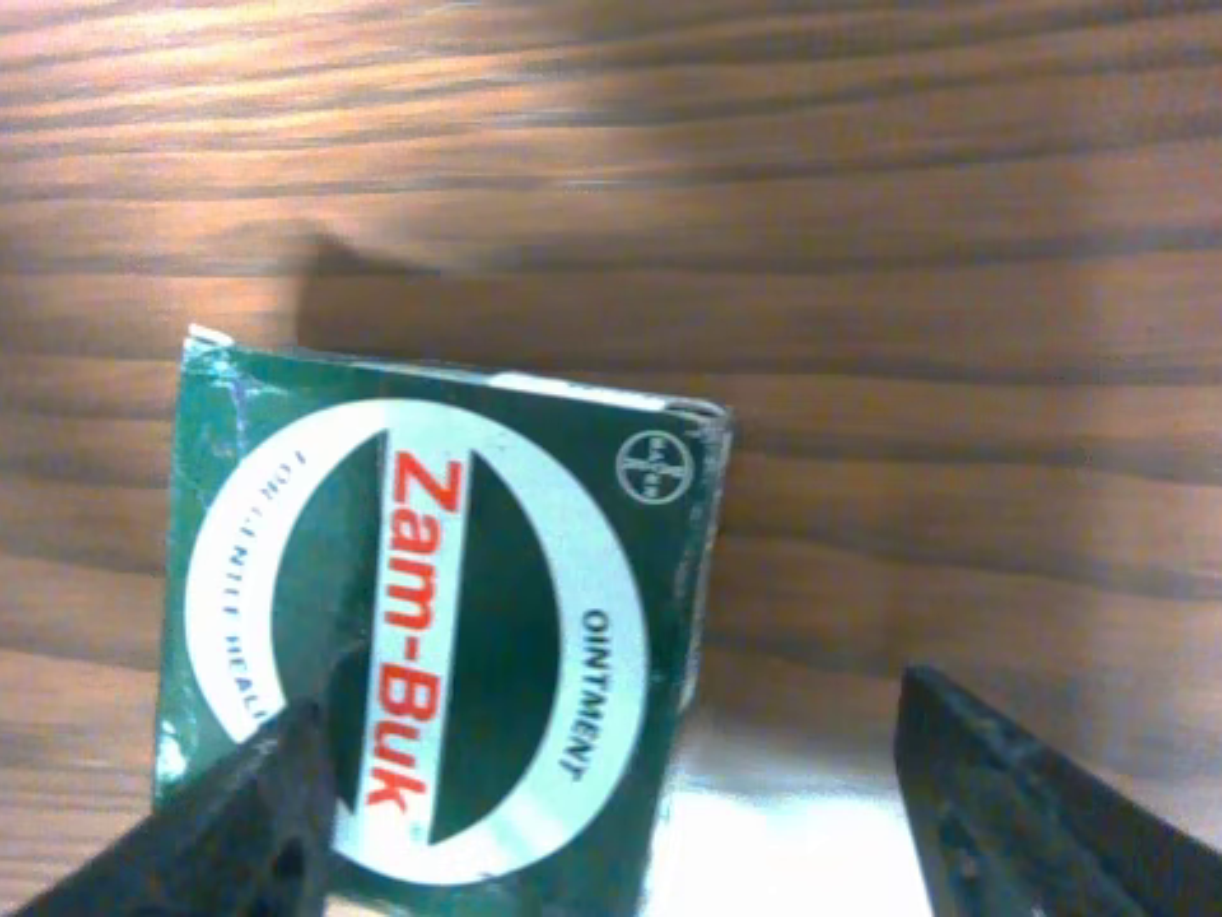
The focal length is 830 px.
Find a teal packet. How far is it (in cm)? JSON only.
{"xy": [441, 531], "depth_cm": 8.4}
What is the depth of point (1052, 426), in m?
0.096
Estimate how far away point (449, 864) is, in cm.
8.6
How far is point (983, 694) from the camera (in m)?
0.099
